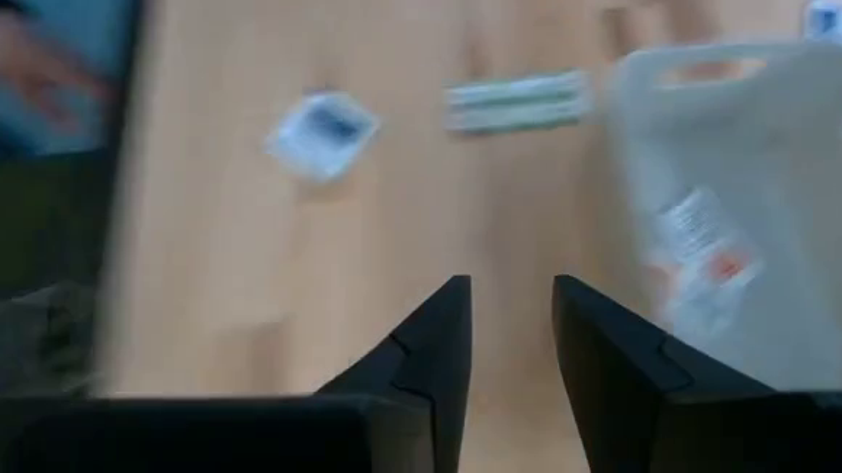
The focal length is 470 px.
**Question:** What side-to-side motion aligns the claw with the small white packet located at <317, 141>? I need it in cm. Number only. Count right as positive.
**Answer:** -10.9

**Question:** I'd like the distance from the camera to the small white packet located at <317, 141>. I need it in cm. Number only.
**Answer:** 29.4

